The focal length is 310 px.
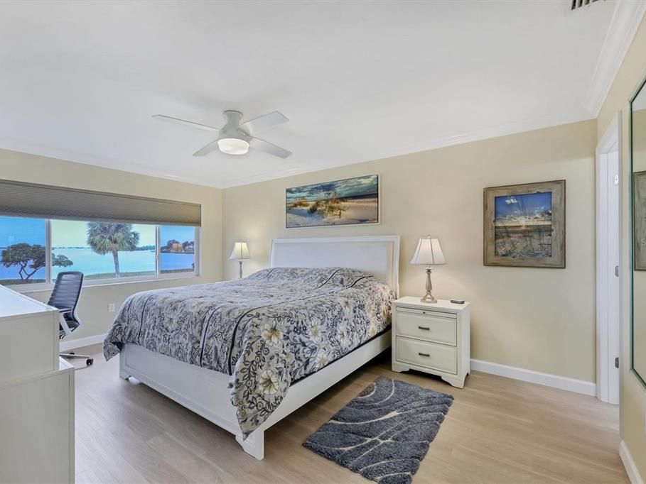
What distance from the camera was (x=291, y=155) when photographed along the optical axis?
3.96m

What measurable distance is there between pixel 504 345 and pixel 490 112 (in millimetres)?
2168

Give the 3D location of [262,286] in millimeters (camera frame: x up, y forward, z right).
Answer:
(-482, 3297, -660)

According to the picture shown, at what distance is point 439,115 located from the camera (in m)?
2.75

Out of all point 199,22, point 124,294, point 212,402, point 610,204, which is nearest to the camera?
point 199,22

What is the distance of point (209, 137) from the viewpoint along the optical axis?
324 centimetres

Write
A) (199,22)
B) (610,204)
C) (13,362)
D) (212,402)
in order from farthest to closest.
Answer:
1. (610,204)
2. (212,402)
3. (199,22)
4. (13,362)

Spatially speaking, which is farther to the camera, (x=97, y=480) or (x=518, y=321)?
(x=518, y=321)

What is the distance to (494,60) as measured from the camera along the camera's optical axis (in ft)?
6.44

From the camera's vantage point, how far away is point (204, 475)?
1.68 metres

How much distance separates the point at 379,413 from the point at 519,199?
227 centimetres

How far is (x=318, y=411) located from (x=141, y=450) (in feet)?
3.86

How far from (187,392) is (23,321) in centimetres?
160

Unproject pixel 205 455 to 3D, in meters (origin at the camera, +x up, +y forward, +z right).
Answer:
(-1.30, 1.84, -0.72)

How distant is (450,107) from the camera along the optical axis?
2597 millimetres

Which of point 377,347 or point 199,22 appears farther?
point 377,347

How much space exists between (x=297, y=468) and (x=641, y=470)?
1.75 meters

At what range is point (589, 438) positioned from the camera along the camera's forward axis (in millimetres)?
2020

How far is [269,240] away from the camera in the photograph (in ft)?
15.8

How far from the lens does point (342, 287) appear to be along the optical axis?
10.6 feet

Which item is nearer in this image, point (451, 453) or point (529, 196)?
point (451, 453)

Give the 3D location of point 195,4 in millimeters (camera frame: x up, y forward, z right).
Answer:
(1172, 1492, -633)

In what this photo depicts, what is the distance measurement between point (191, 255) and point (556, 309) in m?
4.97
